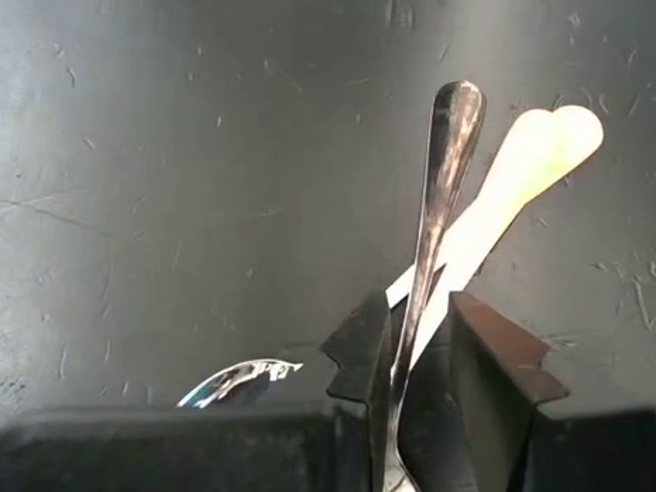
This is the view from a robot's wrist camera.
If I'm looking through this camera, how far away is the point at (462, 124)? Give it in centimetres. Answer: Roughly 16.0 centimetres from the viewpoint.
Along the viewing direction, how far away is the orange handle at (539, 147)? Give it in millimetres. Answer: I'd say 152 millimetres.
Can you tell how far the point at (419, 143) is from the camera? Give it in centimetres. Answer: Looks like 16.3 centimetres.
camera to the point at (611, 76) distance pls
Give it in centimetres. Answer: Close to 15.5 centimetres.
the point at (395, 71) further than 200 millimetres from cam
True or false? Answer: False.
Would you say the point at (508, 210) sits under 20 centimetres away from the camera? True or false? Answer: True.
